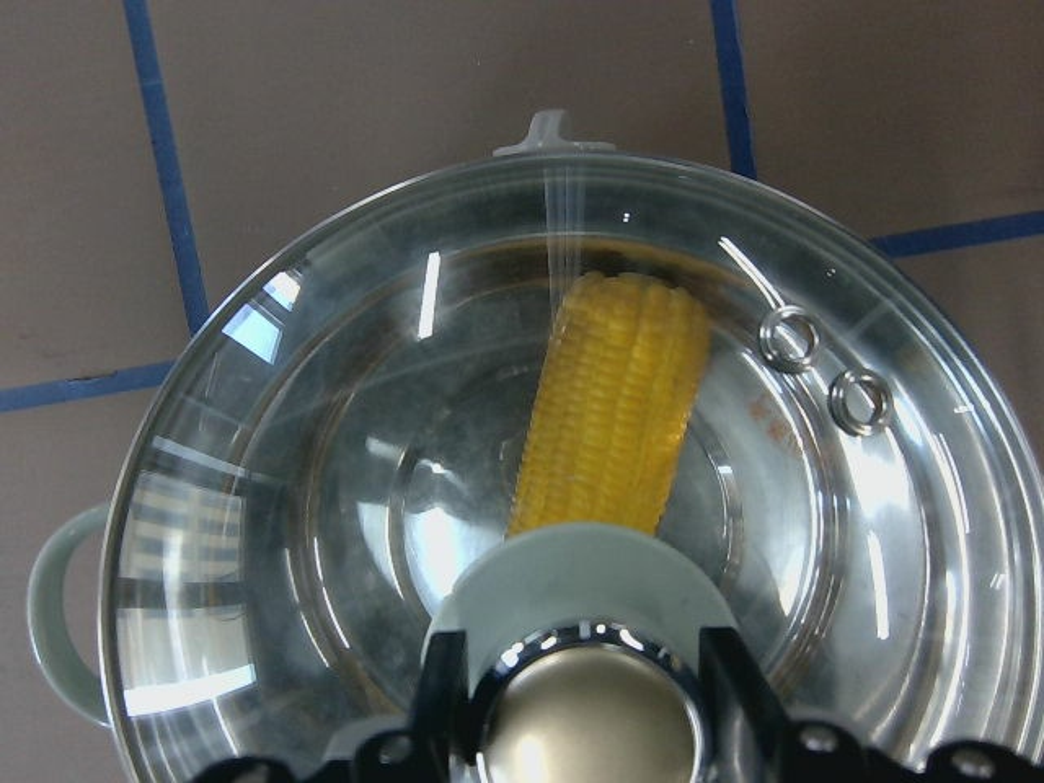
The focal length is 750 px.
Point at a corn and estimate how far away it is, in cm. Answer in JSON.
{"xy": [628, 349], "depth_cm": 22.9}
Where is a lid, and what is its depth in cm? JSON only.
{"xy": [317, 480], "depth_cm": 25.2}
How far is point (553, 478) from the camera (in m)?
0.238
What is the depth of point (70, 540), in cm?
21.4
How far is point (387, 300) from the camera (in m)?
0.209
